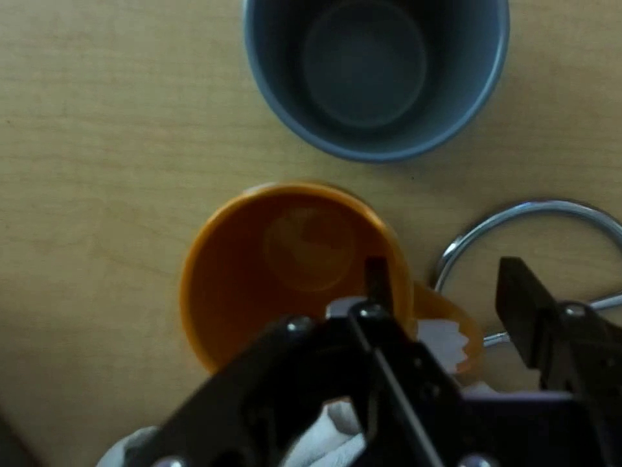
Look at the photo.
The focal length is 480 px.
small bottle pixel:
not in the image
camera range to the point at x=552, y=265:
0.261 meters
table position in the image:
x=67, y=130
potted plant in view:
N
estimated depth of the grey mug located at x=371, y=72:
0.240 meters
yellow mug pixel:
x=248, y=279
